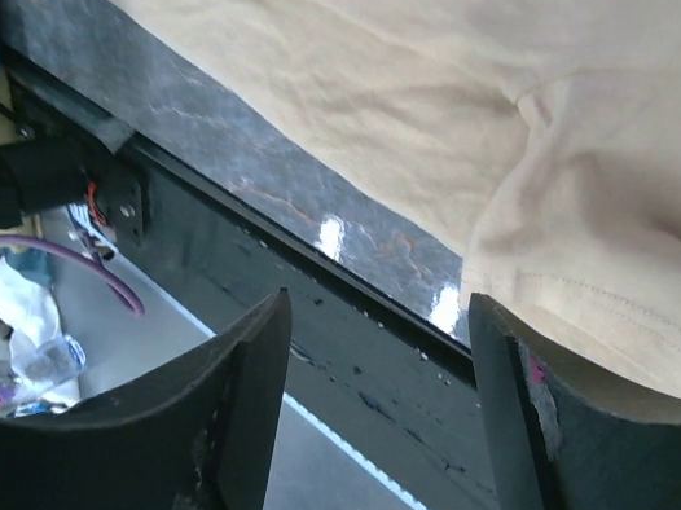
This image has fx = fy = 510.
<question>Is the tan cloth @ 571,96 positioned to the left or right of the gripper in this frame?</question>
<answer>Right.</answer>
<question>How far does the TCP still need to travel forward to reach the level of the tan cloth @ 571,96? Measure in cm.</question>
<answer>7.6 cm.</answer>
